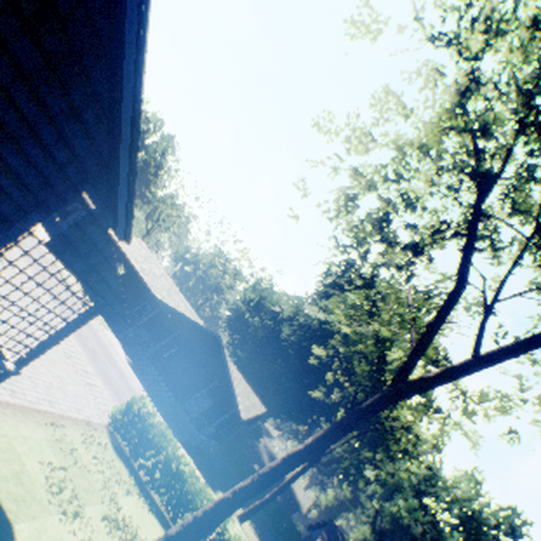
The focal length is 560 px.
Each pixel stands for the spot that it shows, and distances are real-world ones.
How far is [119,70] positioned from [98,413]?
16.9 metres

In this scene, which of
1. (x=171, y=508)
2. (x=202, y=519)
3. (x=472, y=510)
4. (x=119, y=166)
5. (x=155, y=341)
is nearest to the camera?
(x=119, y=166)

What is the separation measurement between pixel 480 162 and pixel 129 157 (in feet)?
46.6

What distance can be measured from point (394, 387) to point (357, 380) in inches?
794

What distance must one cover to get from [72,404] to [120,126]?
13.5m

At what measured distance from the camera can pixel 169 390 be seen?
43.2m

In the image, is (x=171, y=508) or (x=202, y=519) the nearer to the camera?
(x=202, y=519)

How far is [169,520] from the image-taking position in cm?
1947

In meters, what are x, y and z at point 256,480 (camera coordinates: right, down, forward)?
(-0.47, 6.28, 16.19)

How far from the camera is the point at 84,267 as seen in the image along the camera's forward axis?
8.43 metres

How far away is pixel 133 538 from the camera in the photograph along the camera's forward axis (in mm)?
14219

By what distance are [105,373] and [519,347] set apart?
18.8 m

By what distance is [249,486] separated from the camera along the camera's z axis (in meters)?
16.2

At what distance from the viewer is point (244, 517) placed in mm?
38354

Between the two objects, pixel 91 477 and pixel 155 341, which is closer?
pixel 91 477

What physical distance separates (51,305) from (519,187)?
19590 mm

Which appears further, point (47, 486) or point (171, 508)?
point (171, 508)

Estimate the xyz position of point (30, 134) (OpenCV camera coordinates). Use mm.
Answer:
(-2810, -1574, 6266)

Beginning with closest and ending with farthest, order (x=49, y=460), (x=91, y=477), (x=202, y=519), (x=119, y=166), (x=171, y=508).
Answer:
(x=119, y=166), (x=49, y=460), (x=91, y=477), (x=202, y=519), (x=171, y=508)

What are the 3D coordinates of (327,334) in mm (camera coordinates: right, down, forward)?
(5735, 7133, 61235)

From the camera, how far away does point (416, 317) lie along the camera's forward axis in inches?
701

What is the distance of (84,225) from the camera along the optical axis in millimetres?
7525

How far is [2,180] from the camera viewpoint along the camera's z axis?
6.49m
